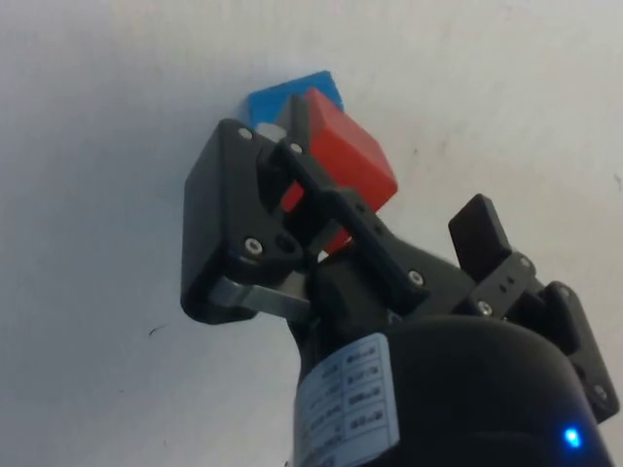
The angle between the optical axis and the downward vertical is 33 deg.
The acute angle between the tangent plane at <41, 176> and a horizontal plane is 0 deg.
